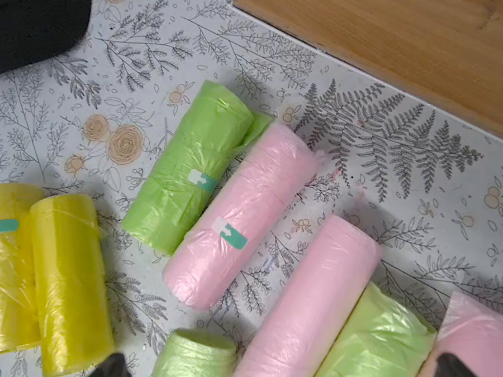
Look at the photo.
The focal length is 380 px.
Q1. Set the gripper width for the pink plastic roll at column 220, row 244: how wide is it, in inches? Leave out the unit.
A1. 1.9

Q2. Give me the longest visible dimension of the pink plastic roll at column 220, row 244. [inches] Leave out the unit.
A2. 5.6

